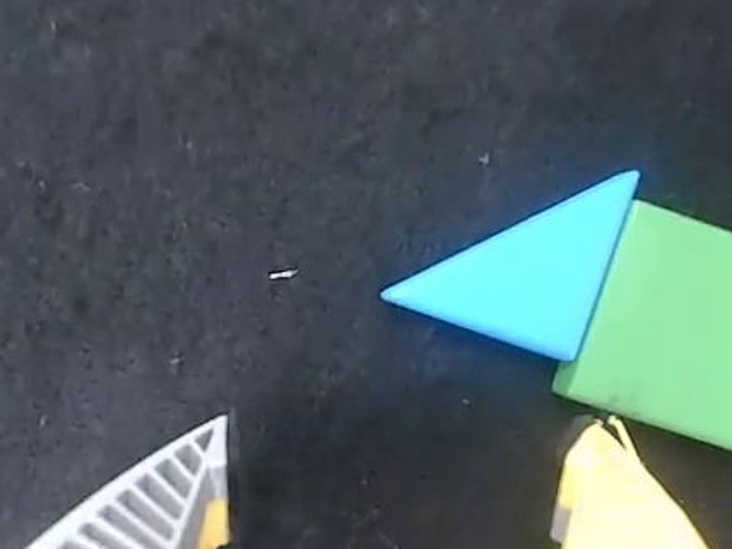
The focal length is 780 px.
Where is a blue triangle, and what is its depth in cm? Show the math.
Location: (529, 274)
Endpoints: (507, 229), (571, 358)
Apparent size = √((571 − 507)² + (358 − 229)²) = 144 px
Physical size ≈ 2.4 cm
Depth = focal length × physical size / apparent size = 780 × 2.4 / 144 = 13.0 cm
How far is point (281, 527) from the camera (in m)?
0.14
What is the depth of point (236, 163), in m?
0.13
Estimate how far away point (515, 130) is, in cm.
13.5
